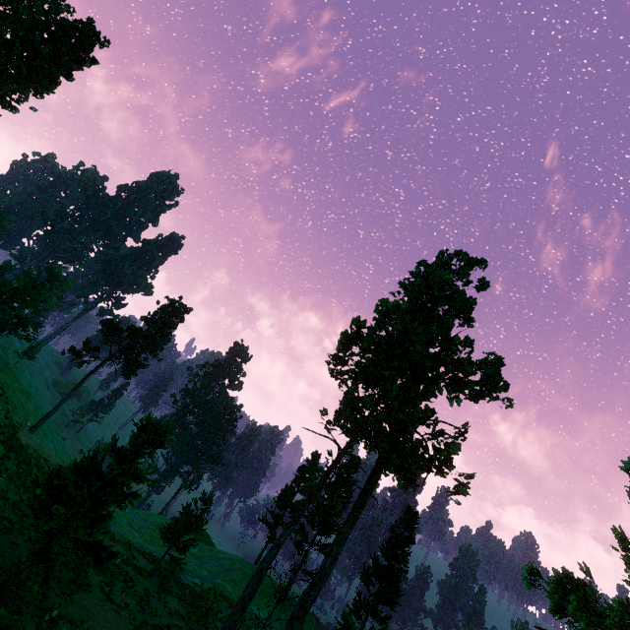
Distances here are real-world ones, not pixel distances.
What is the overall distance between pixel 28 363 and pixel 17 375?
32954mm

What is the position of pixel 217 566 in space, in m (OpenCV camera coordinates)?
(-11.00, 28.24, 35.38)

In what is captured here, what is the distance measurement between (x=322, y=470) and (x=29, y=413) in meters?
44.4

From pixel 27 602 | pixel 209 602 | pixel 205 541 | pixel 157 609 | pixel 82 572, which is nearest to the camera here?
pixel 27 602

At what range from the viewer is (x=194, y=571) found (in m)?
30.5

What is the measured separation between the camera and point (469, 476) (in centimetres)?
2142

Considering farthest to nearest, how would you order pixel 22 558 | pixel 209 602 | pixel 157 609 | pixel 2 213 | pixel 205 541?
1. pixel 2 213
2. pixel 205 541
3. pixel 209 602
4. pixel 157 609
5. pixel 22 558

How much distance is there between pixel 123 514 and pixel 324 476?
28.1 metres

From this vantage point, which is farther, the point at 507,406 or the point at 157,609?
the point at 507,406

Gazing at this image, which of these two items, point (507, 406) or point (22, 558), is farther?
point (507, 406)

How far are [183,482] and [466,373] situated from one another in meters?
62.5

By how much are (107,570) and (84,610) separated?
4.10 m

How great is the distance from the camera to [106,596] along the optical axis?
16.9 metres

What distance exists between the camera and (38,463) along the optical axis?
23734 millimetres

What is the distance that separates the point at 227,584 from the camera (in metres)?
31.3

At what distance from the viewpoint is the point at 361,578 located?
112 feet

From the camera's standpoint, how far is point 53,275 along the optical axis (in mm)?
53594

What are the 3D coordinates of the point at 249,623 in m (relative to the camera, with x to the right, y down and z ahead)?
(-5.62, 26.51, 27.06)

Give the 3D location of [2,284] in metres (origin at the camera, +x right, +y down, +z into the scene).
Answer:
(-47.94, -4.60, 48.31)

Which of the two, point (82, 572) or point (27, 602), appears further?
point (82, 572)

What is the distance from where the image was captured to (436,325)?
82.5 ft

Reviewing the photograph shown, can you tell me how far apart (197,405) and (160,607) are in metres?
58.3

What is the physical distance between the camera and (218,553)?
136ft
